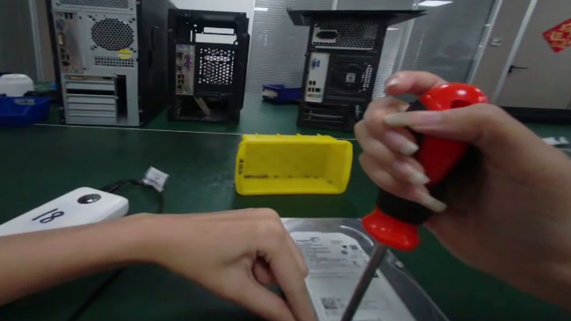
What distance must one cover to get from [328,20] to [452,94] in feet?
1.895

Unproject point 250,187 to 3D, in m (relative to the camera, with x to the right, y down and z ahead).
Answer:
(-0.046, 0.045, 0.382)

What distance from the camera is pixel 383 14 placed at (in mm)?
556

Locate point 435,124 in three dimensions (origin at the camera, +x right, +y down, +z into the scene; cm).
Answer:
(5.8, -1.9, 11.6)

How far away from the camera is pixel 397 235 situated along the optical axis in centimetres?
15.8

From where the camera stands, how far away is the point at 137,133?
0.618m

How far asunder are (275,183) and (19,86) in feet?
3.111

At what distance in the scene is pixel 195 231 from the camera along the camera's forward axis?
0.615 feet

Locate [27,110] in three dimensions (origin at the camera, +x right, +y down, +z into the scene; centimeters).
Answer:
(-56.5, -13.1, 52.0)

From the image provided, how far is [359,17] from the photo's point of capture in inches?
21.89

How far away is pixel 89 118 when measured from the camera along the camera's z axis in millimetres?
570

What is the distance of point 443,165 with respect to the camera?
0.437ft

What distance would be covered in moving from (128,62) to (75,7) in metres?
0.172

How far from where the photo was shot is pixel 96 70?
1.645 ft

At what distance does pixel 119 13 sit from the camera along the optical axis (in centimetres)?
43.2
